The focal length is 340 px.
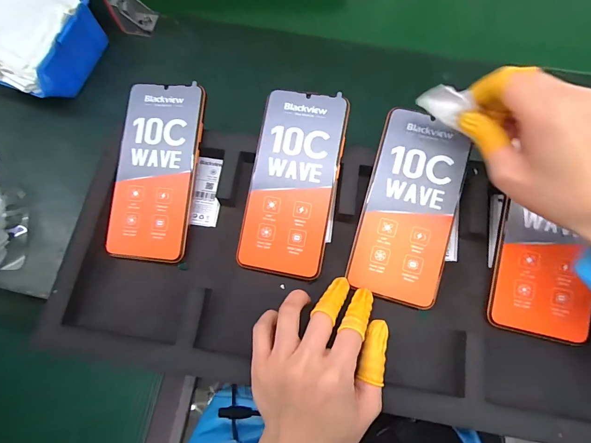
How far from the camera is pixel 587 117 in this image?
8.11 inches

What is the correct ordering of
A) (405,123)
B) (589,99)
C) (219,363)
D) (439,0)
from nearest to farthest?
1. (589,99)
2. (219,363)
3. (405,123)
4. (439,0)

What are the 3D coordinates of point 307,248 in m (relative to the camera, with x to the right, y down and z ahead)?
(0.010, 0.024, 0.303)

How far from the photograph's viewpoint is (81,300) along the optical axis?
293mm

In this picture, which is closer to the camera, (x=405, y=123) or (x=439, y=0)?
(x=405, y=123)

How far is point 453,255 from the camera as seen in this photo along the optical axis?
31.5cm

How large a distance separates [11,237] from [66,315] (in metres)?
0.145

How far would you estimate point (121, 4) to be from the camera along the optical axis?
0.417 metres

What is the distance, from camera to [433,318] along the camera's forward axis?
11.91 inches

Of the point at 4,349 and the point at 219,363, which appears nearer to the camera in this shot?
the point at 219,363

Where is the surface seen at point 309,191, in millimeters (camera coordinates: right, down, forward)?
(12, -27, 306)

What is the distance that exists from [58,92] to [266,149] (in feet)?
0.871

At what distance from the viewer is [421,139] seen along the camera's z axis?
0.306 meters

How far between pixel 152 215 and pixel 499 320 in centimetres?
31.7

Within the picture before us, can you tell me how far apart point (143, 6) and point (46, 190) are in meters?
0.268

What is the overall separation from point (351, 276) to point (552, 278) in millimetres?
163

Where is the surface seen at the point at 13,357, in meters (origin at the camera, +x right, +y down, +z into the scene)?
(-0.467, 0.225, 0.541)

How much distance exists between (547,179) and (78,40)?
47.5 cm

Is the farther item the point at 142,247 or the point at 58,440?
the point at 58,440

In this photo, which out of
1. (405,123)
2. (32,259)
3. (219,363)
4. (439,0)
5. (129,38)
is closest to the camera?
(219,363)

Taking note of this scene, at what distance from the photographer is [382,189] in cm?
30.6

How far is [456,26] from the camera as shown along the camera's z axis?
2.431 feet

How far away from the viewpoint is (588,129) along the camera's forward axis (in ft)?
0.676
